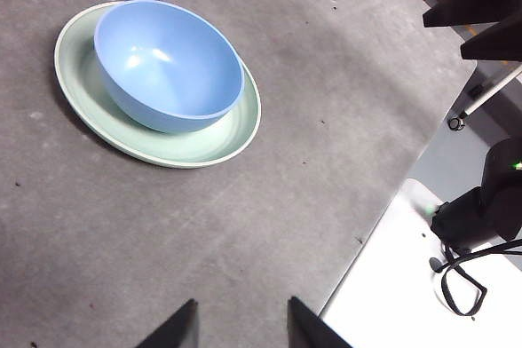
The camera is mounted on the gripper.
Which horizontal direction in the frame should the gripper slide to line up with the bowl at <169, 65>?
Left

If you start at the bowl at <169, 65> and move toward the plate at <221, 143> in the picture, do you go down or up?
Down

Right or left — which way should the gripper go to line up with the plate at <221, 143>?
Left

